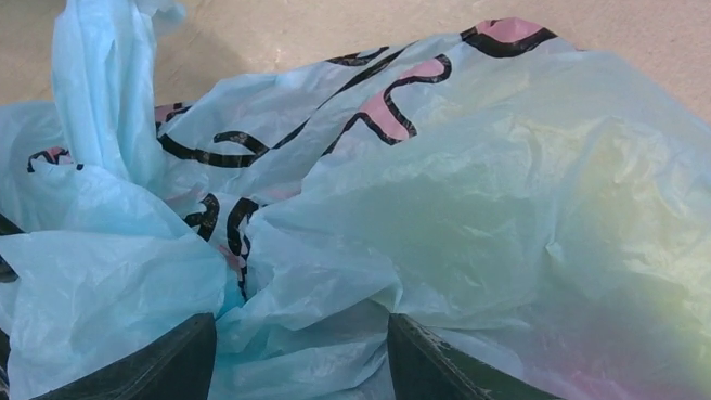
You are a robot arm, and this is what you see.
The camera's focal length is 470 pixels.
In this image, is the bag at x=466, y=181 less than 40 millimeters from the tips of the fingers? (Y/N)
N
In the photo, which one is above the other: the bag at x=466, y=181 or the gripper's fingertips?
the bag at x=466, y=181
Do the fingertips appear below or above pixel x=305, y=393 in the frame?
above
